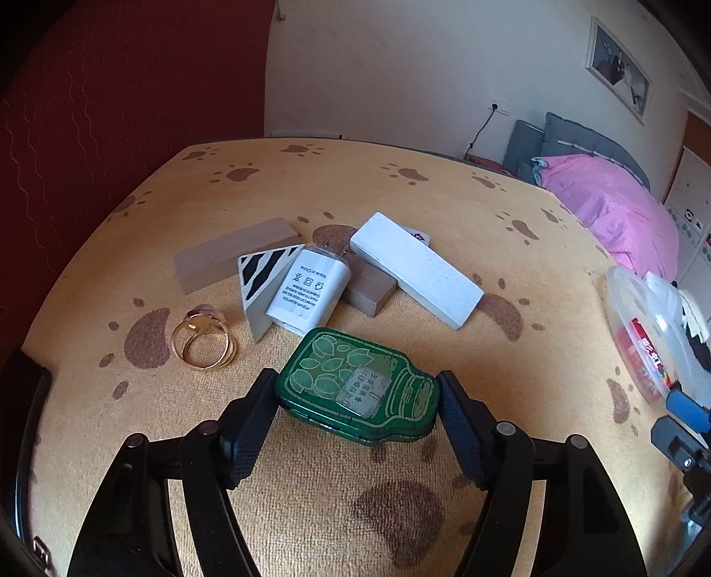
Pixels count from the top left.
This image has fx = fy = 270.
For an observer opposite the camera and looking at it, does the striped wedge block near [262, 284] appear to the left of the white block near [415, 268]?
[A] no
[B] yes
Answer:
A
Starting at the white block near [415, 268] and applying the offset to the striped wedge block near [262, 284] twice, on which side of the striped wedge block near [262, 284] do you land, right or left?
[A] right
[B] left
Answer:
B
